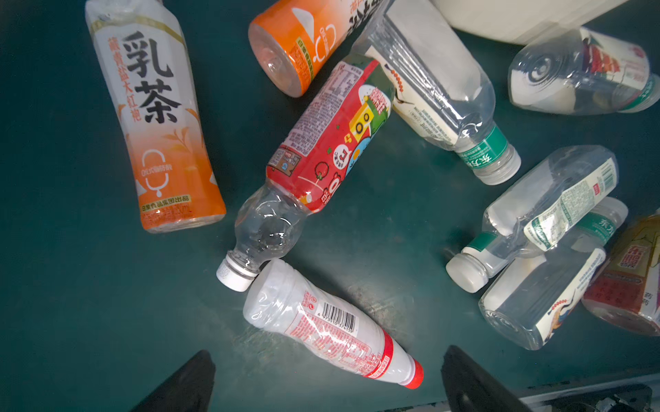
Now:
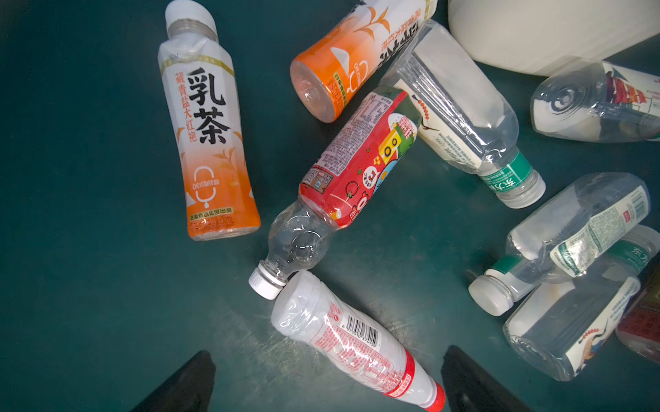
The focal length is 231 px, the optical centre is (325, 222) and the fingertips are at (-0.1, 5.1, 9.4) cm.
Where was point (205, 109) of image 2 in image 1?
[148, 82]
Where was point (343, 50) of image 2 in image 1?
[306, 12]
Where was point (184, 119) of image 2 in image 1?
[124, 94]
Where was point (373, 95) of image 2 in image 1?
[342, 64]
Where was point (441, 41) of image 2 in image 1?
[415, 3]
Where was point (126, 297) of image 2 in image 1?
[82, 297]
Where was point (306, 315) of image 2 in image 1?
[278, 306]
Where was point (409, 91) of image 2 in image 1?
[381, 60]
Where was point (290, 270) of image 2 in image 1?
[261, 259]
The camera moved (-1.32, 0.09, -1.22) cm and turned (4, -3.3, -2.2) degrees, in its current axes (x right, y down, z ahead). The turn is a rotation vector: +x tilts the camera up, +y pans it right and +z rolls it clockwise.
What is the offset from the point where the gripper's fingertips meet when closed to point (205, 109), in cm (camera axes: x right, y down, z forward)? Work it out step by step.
Match in image 1: (148, 82)
Lens distortion: small
With the camera's turn undone = (148, 82) rotated by (-4, 3.3, 2.2) degrees = (179, 102)
Parallax in x = 179 - 205 = -26 px
Pixels from centre = 179 - 325 = -146 px
Depth = (focal length * move right - pixels from centre * move ahead) / parallax = (231 * (-1.32) - (-146) * (-1.22)) / (-26) = (-304.92 - 178.12) / (-26) = -483.04 / (-26) = 18.6 cm
Right of the camera ≈ -9.7 cm
Down from the camera ≈ -8.6 cm
Offset = (right, down, depth) - fingertips = (-9.7, -8.6, 18.6) - (-0.1, 5.1, 9.4) = (-9.6, -13.7, 9.2) cm
Would the fingertips close on that exact spot? no
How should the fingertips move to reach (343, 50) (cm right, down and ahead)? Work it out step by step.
Match in image 1: (306, 12)
Lens distortion: small
With the camera's turn undone = (306, 12) rotated by (-4, 3.3, 2.2) degrees = (327, 40)
Parallax in x = 327 - 343 = -16 px
Pixels from centre = 327 - 325 = 2 px
Depth = (focal length * move right - pixels from centre * move ahead) / parallax = (231 * (-1.32) - 2 * (-1.22)) / (-16) = (-304.92 - (-2.44)) / (-16) = -302.48 / (-16) = 18.9 cm
Right of the camera ≈ 1.4 cm
Down from the camera ≈ -13.2 cm
Offset = (right, down, depth) - fingertips = (1.4, -13.2, 18.9) - (-0.1, 5.1, 9.4) = (1.5, -18.3, 9.5) cm
Would the fingertips close on that exact spot? no
